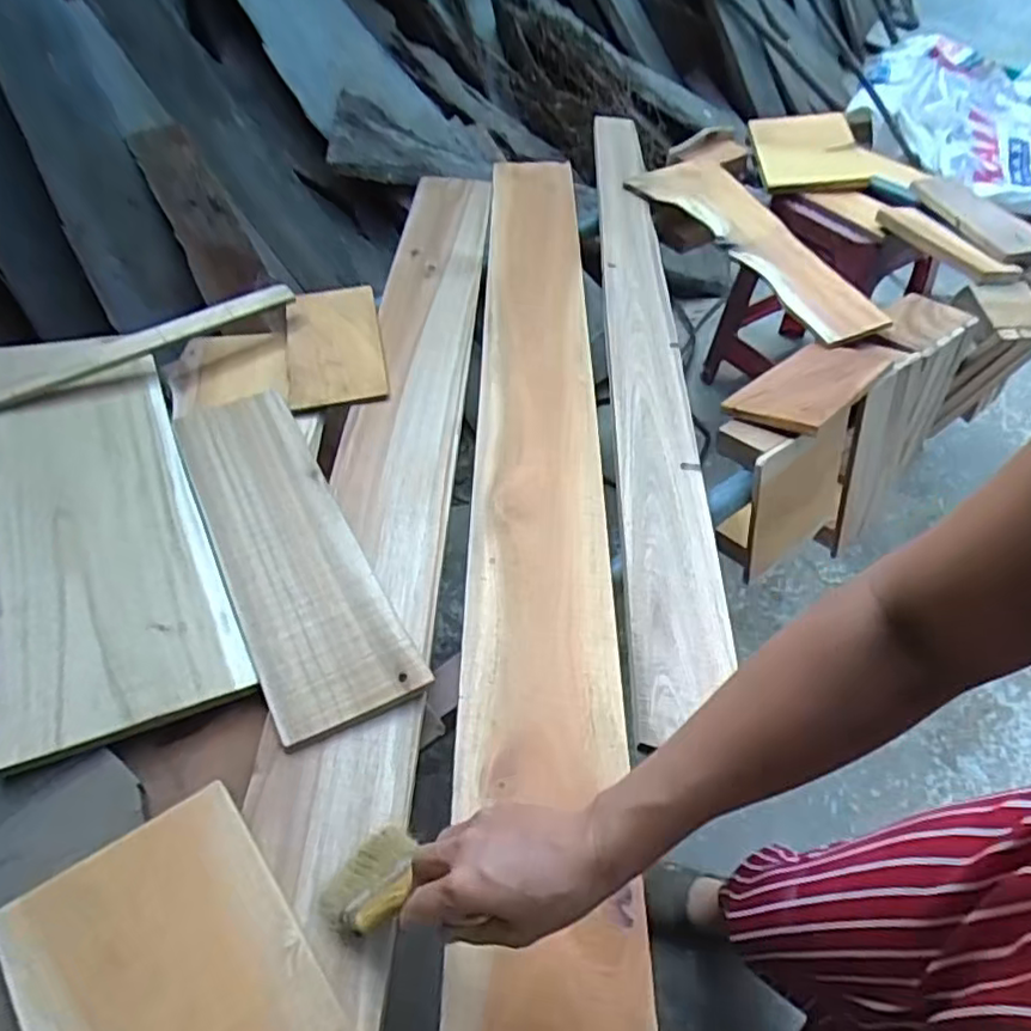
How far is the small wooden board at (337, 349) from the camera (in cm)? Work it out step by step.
Edge pixels: (337, 289), (337, 405)
Real size ≈ 17.0 cm
Size in pixels = 405 − 289 = 116 px
Focal length ≈ 720 px
Depth = focal length × real size / size in pixels = 720 × 17.0 / 116 = 105.5 cm
